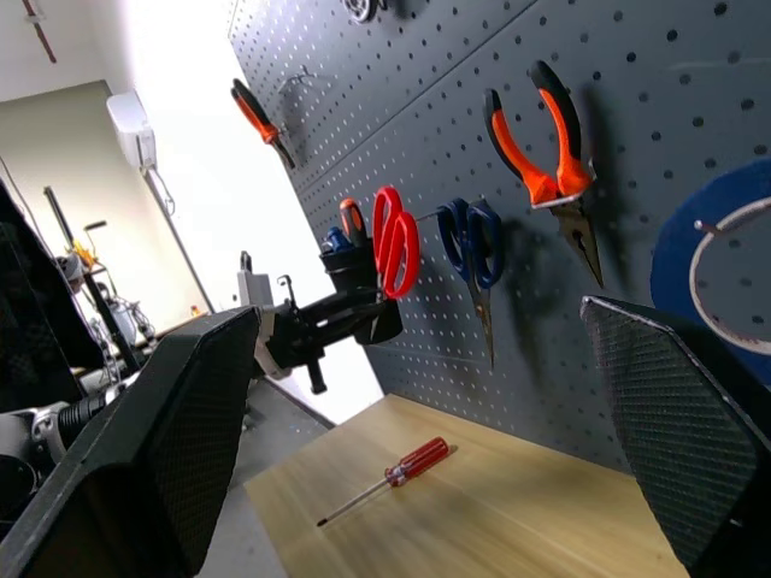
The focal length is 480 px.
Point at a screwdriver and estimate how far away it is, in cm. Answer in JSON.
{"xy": [431, 452], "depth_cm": 58.5}
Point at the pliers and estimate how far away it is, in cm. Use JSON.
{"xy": [242, 95], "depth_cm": 72.4}
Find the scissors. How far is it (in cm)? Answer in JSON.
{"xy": [470, 228], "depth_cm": 40.9}
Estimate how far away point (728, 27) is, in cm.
22.2
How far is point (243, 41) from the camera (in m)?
0.75
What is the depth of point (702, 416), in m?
0.07
